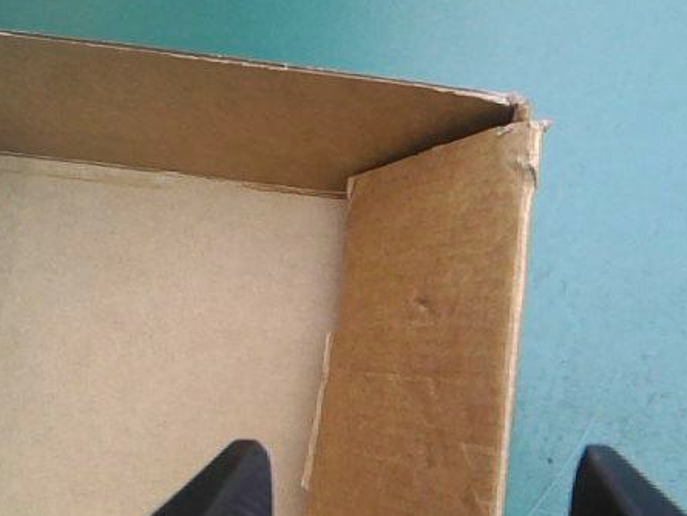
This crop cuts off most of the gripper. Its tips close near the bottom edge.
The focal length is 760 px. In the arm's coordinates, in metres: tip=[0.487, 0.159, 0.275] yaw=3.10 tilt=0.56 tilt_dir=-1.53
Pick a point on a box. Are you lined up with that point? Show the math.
Box: pixel (186, 254)
Where the gripper would land: (434, 466)
Offset right in the image ≈ -0.100 m
Offset up in the image ≈ 0.080 m
Image right, in the arm's axes = (cos(yaw), sin(yaw)) = (cos(3.10), sin(3.10)) = (-0.999, 0.042)
Image up, in the arm's axes = (-sin(yaw), cos(yaw)) = (-0.042, -0.999)
Move = offset right × image right + offset up × image up = -0.100 × (-0.999, 0.042) + 0.080 × (-0.042, -0.999) = (0.097, -0.084) m
Target = tip + move = (0.487, 0.159) + (0.097, -0.084) = (0.584, 0.075) m
Distance to move = √(0.097² + (-0.084)²) = 0.128 m
Lined up (within 0.02 m)? 0.128 ≥ 0.02, so no
